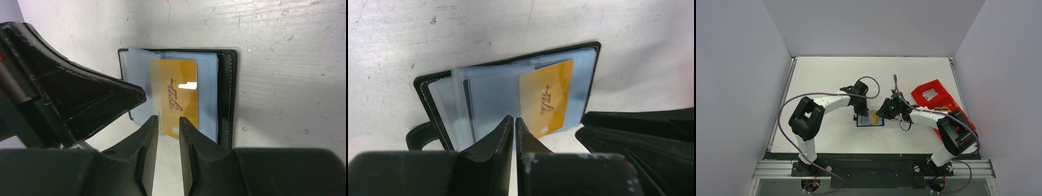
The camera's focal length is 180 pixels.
Query: how far do the fingers have to go forward to get to the gold credit card at pixel [173, 93]
(in centimetres) No need to be exact. Reply in plain English.
Result: In the pointing direction, the distance still to close between the jaws and the gold credit card at pixel [173, 93] is 4 centimeters.
